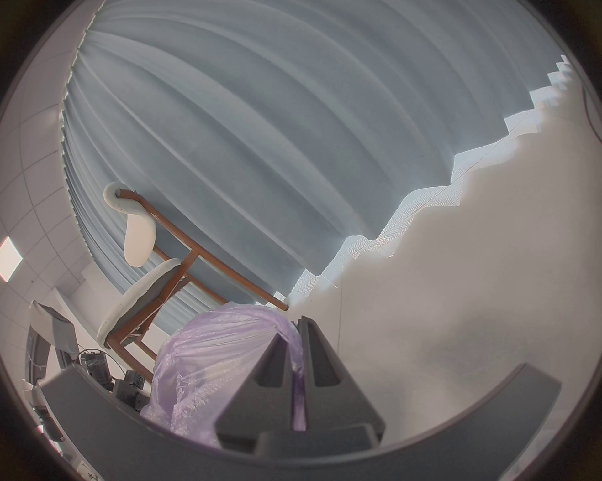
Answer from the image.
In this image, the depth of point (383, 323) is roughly 252 mm.
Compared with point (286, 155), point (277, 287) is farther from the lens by 212 mm.
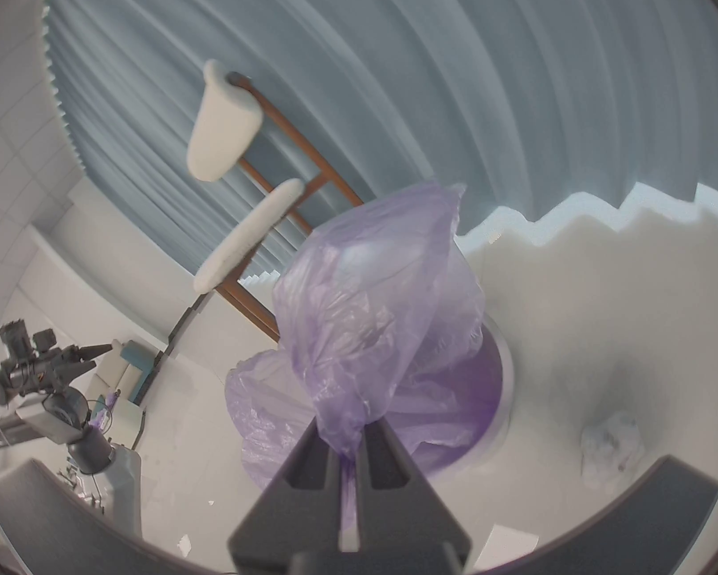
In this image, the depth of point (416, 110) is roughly 421 mm.
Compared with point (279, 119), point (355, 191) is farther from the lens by 189 mm.
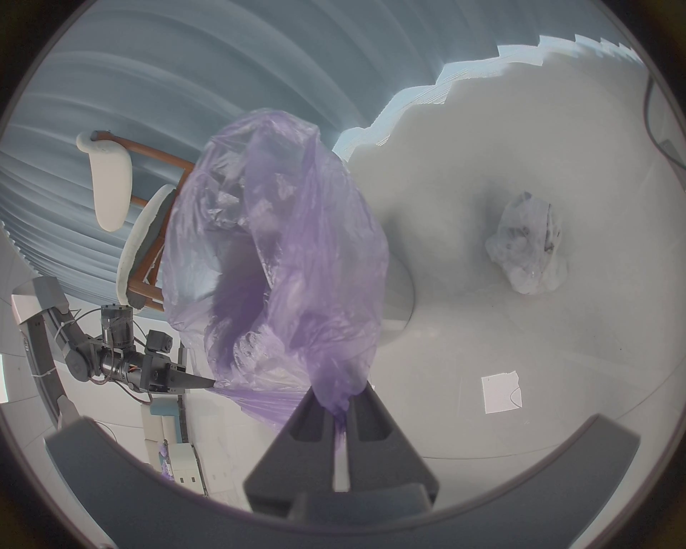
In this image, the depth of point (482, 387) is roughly 173 mm.
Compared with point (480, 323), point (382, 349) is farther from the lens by 76 mm.
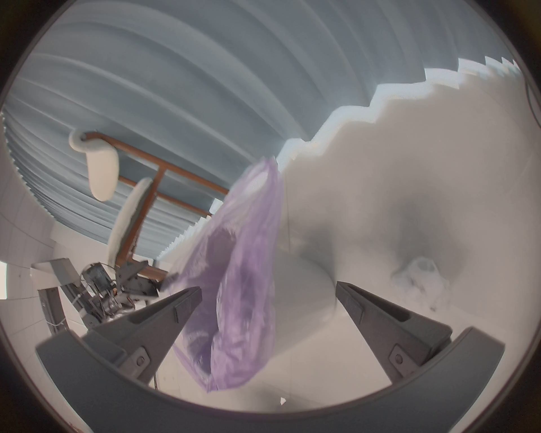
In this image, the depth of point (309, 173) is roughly 449 mm.
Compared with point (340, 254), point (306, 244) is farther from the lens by 72 mm.
